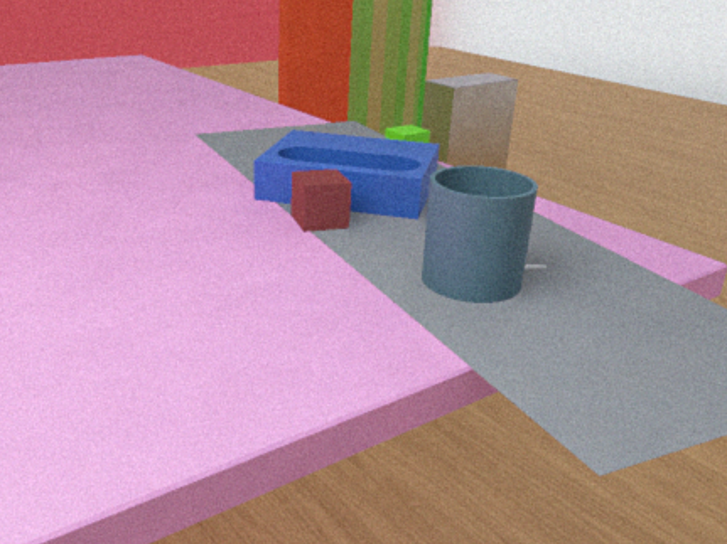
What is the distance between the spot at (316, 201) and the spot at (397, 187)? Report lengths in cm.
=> Roughly 8.3 centimetres.
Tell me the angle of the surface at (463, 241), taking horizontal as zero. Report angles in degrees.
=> Roughly 90°.
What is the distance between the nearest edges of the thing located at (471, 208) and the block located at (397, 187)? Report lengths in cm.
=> Roughly 9.4 centimetres.
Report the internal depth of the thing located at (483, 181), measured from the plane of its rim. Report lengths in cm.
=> Roughly 7.4 centimetres.
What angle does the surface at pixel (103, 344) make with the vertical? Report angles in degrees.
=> Roughly 90°.
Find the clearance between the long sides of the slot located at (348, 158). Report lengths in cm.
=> Roughly 4.9 centimetres.
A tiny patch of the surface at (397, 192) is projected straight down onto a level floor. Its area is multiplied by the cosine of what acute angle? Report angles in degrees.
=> Roughly 90°.
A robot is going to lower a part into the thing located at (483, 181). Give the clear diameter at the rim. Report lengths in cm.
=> Roughly 6.8 centimetres.
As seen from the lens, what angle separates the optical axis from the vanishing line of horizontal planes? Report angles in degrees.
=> Roughly 24°.
